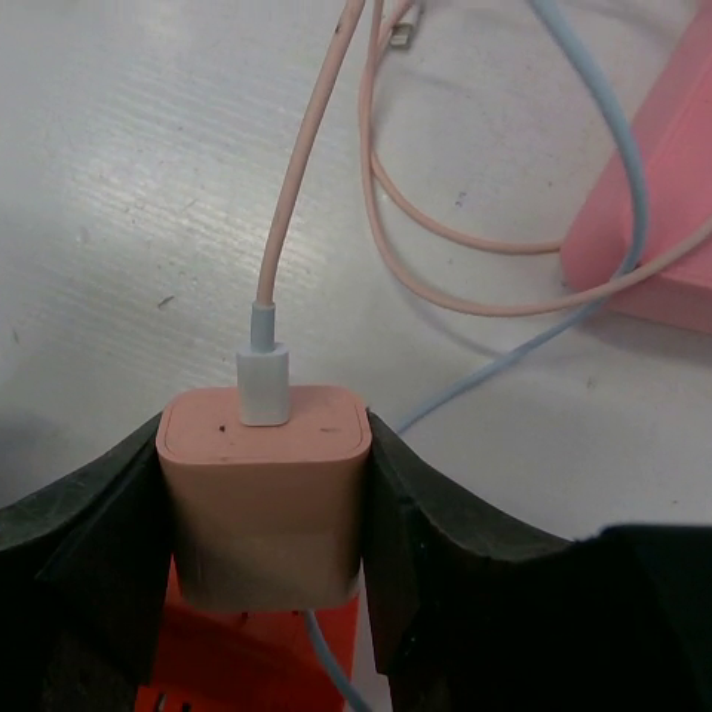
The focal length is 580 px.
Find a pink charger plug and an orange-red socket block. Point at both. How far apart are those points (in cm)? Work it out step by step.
Pink charger plug: at (264, 481), depth ≈ 10.9 cm
Orange-red socket block: at (249, 659), depth ≈ 13.2 cm
Gap across the image ≈ 4.6 cm
Depth gap = 13.2 - 10.9 = 2.3 cm
Straight-line distance = sqrt(gap across the image^2 + depth gap^2) = sqrt(4.6^2 + 2.3^2) = 5.1 cm
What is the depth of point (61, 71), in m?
0.219
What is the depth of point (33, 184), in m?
0.217
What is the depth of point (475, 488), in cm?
19.2
